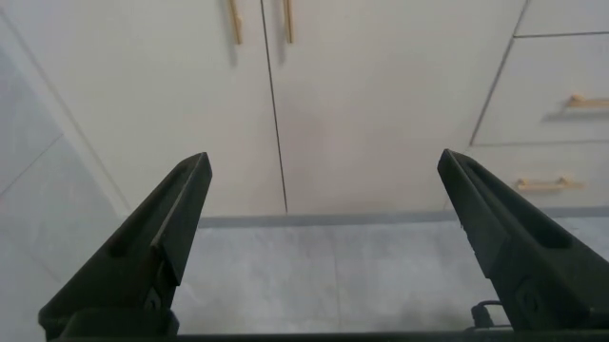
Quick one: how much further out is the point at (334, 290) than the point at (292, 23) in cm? Approx. 26.7 cm.
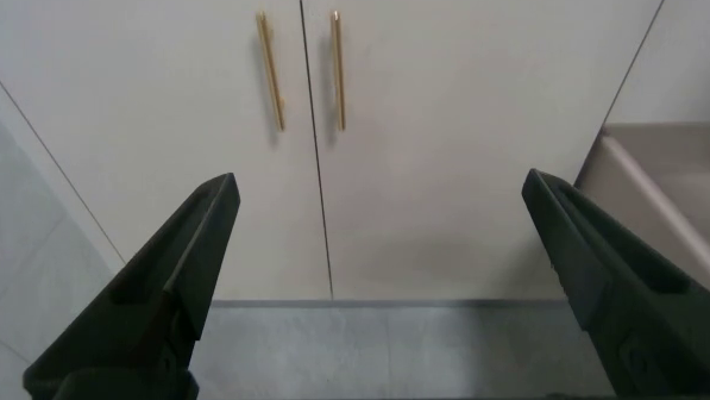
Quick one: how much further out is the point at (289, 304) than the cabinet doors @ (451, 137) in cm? Approx. 36.7 cm.
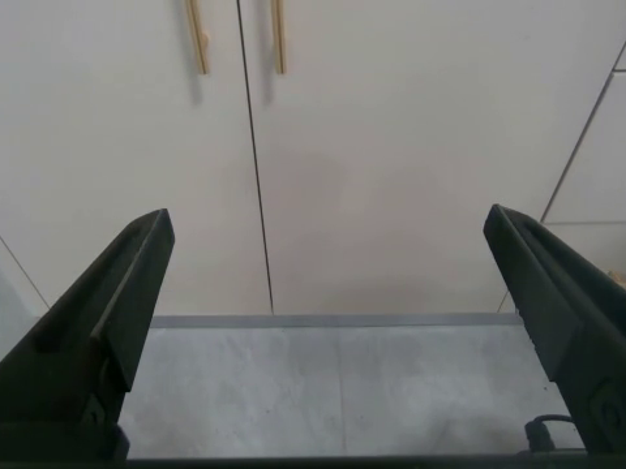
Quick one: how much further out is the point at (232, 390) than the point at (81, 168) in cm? Approx. 22.3 cm.
